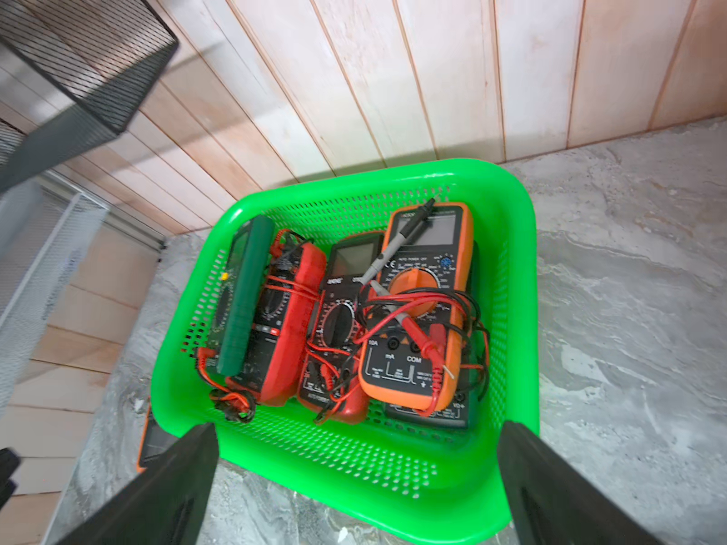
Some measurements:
What is the Euclidean distance from the gripper fingertips to the green basket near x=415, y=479?
[A] 153 mm [B] 268 mm
A
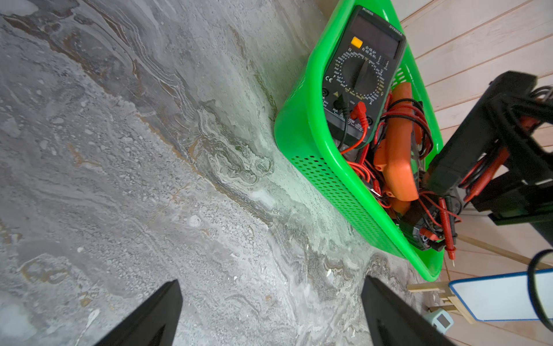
What is the Euclidean distance from the gripper fingertips to the black multimeter?
[A] 1095 mm [B] 403 mm [C] 665 mm [D] 245 mm
D
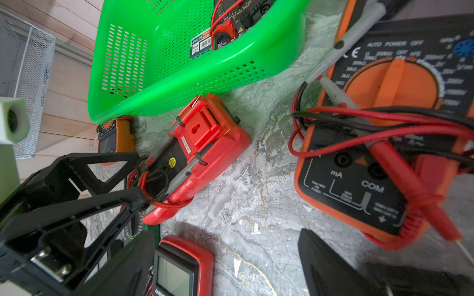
What is the Euclidean distance from the gripper fingertips to the basket near x=147, y=78?
[A] 379 mm [B] 635 mm
A
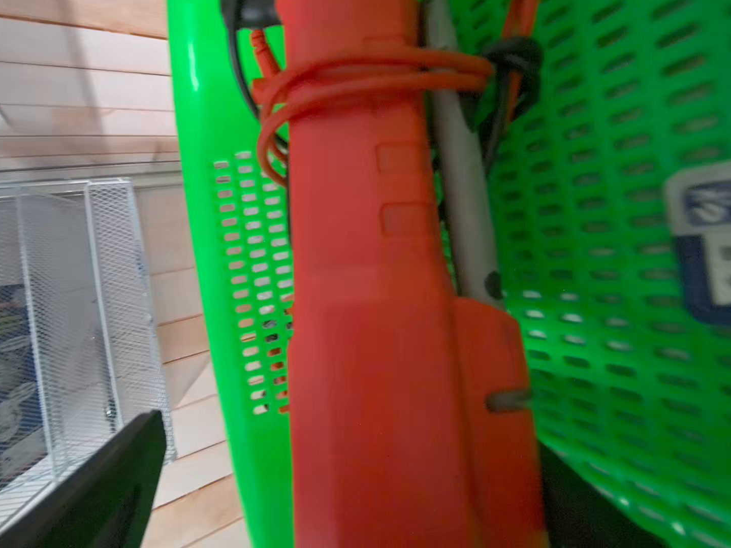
What is the Euclidean distance from the gripper fingertips to the green basket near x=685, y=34?
[A] 244 mm [B] 128 mm [C] 465 mm [D] 68 mm
B
